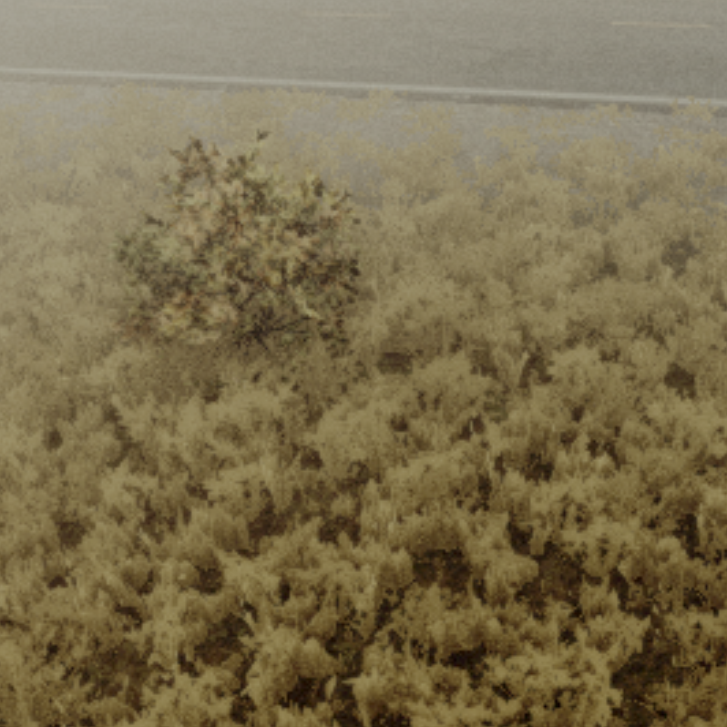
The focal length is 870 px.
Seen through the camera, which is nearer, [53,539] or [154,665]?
[154,665]

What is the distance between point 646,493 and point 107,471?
152 inches

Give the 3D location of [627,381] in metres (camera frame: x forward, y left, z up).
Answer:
(6.92, -2.12, -0.12)

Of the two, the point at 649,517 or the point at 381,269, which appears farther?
the point at 381,269

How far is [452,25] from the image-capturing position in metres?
15.4

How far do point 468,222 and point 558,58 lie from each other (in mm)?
5929

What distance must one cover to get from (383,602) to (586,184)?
20.2ft

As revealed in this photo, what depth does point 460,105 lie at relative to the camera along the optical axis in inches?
503

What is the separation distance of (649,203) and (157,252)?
5.47 m

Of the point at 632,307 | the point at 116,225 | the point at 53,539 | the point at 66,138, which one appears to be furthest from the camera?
the point at 66,138

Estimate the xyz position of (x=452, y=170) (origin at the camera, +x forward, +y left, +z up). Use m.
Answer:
(10.00, -1.05, 2.28)

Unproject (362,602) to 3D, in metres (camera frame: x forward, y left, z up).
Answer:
(5.52, -0.01, -1.44)

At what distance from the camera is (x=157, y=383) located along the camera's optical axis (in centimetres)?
749

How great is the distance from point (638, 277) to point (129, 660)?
597cm

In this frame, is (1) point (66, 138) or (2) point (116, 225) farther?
(1) point (66, 138)

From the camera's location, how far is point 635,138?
38.0ft

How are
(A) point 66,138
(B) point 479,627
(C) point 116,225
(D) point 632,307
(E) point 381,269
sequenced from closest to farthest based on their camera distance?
(B) point 479,627
(D) point 632,307
(E) point 381,269
(C) point 116,225
(A) point 66,138

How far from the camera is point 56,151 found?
39.5 ft

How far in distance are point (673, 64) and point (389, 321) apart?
8505 millimetres

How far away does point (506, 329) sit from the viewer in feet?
25.3

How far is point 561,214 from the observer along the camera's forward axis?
376 inches

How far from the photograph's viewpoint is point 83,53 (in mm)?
15148

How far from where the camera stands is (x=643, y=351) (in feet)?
24.8
